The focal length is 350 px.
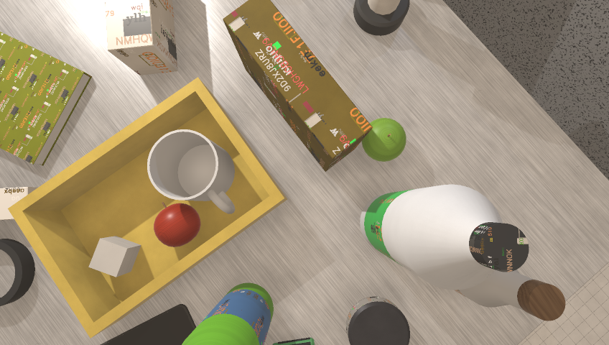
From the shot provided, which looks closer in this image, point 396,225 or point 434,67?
point 396,225

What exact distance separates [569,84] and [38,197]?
2.706 ft

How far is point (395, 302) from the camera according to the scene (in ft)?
1.706

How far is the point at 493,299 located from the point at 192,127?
45.2cm

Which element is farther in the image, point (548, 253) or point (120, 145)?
point (548, 253)

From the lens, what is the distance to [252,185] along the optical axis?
1.753ft

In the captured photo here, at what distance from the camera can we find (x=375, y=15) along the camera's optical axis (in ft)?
1.719

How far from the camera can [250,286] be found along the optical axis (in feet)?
1.654

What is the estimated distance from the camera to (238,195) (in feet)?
1.749

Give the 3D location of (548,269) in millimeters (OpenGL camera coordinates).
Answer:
(359, -142, -523)

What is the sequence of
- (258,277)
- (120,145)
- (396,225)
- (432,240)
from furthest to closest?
1. (258,277)
2. (120,145)
3. (396,225)
4. (432,240)

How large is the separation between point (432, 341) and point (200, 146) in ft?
1.464

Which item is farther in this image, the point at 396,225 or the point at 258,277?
the point at 258,277

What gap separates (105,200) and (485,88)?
0.604 metres

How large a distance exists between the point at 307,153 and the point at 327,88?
16.3cm

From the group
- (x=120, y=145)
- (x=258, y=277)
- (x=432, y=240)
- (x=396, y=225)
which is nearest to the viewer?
(x=432, y=240)

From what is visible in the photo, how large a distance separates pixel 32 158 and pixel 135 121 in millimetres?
189

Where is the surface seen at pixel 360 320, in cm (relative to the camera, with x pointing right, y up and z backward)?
(7.6, -20.2, -48.4)

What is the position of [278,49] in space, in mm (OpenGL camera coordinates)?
(-29, 137, -397)

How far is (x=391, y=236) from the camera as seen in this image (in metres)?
0.332

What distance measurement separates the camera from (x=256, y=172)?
1.521 ft

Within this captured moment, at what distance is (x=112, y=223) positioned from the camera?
1.741ft

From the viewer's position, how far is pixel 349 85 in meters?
0.550
